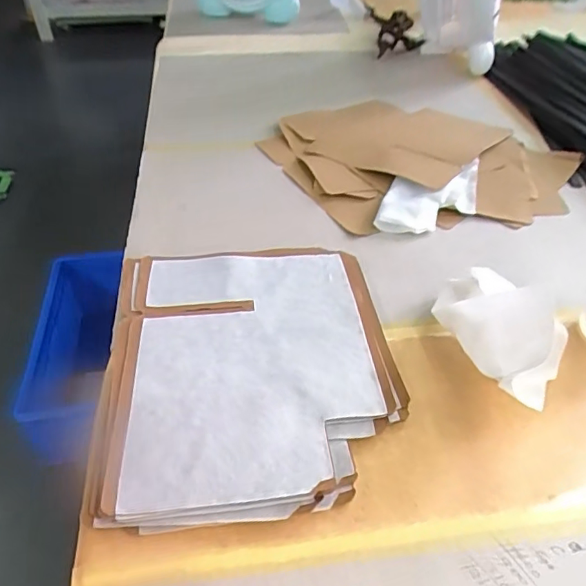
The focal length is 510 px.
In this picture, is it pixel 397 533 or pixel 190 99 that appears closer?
pixel 397 533

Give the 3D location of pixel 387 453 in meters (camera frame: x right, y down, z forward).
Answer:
(0.065, 0.110, 0.354)

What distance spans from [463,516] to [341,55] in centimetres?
82.3

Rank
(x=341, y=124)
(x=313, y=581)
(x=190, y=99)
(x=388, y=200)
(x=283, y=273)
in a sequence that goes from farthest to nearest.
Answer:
(x=190, y=99), (x=341, y=124), (x=388, y=200), (x=283, y=273), (x=313, y=581)

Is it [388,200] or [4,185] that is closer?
[388,200]

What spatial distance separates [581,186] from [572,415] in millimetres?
345

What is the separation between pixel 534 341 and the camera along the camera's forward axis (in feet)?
1.206

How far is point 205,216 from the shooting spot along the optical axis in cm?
60.3

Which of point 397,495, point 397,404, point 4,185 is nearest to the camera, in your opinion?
point 397,495

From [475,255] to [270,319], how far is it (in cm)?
22.7

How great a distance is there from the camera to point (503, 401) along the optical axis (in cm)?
39.0

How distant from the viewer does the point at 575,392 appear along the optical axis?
396 mm

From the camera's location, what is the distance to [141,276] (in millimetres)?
456

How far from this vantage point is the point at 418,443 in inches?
14.19

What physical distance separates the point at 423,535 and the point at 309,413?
0.343 feet

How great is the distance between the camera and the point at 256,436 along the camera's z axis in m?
0.346

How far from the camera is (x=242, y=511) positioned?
1.018 ft

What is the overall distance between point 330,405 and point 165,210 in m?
0.336

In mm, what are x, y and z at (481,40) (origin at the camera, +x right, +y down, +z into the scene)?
(310, -413, 844)

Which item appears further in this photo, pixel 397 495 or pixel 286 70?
pixel 286 70

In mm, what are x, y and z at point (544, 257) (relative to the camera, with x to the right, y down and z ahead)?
(256, -36, 523)

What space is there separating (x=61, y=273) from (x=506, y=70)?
1.090m

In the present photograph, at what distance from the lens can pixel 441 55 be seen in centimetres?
91.5
